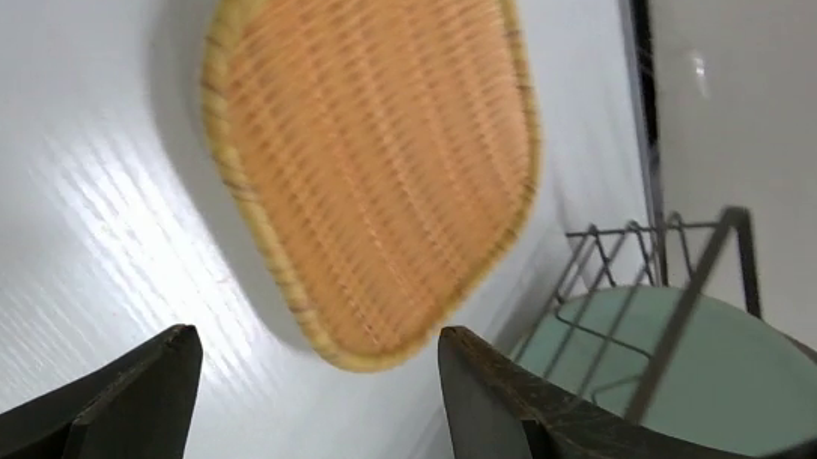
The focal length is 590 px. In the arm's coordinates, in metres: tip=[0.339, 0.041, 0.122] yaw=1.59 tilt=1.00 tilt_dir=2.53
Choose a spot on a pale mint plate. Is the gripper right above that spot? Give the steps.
Pale mint plate: pixel (738, 387)
Spot straight below the gripper: (149, 290)
Gap right in the image ≈ 0.337 m
Gap up in the image ≈ -0.090 m
Image right, in the arm's axes = (cos(yaw), sin(yaw)) = (cos(1.59), sin(1.59)) = (-0.019, 1.000)
Image up, in the arm's axes = (-sin(yaw), cos(yaw)) = (-1.000, -0.019)
Move = gap right × image right + gap up × image up = 0.337 × (-0.019, 1.000) + (-0.090) × (-1.000, -0.019) = (0.084, 0.339) m
Goal = tip + move = (0.339, 0.041) + (0.084, 0.339) = (0.423, 0.380) m
Distance to move = √(0.084² + 0.339²) = 0.349 m
Lined up (within 0.02 m)? 0.349 ≥ 0.02, so no
